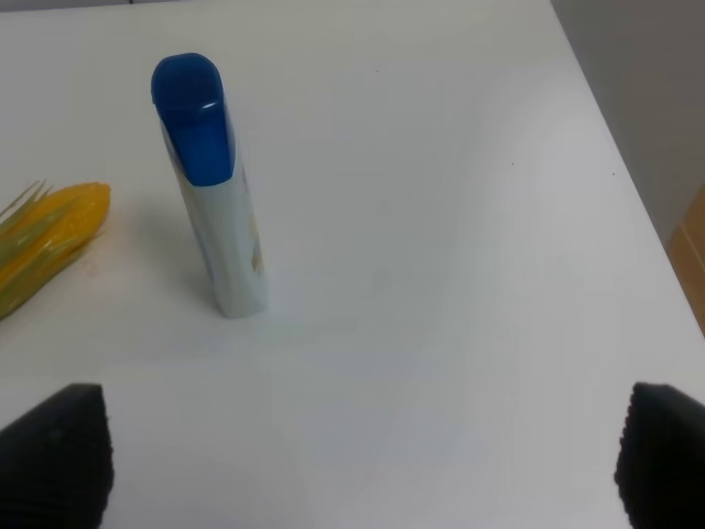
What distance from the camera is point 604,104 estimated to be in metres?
0.860

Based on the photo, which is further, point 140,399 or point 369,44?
point 369,44

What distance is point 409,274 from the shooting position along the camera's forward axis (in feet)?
1.461

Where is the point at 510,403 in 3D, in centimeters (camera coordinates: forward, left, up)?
(39.1, -9.4, -7.9)

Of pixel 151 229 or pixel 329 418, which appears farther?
pixel 151 229

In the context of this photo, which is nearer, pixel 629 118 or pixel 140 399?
pixel 140 399

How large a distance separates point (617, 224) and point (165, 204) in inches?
12.70

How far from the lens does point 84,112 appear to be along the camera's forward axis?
54.0 centimetres

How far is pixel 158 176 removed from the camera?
1.635 ft

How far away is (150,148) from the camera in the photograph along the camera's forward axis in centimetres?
51.7

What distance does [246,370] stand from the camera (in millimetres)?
403

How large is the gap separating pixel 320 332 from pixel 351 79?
0.820ft

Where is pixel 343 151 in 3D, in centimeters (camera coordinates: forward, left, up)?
(51.5, 0.5, 9.1)

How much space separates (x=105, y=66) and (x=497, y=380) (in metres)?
0.422

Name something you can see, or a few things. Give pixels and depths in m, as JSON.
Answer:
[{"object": "bottle", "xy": [210, 186], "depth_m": 0.322}]

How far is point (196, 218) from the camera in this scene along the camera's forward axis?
347 millimetres

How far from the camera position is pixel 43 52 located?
58.7 cm

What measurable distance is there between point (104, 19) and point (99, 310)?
0.323 metres
